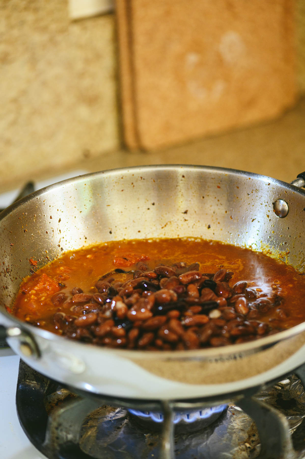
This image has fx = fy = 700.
[INFO] the blue gas flame camera distance: 23.3 in.
[INFO] the surface at column 137, row 376 observed depth: 19.5 in.
[INFO] the gas stove burner at column 180, row 419 camera range: 23.4 in.
[INFO] distance from camera to the surface at column 146, row 378: 19.5 in.
[INFO] the surface at column 48, row 345 z-depth: 19.9 in.
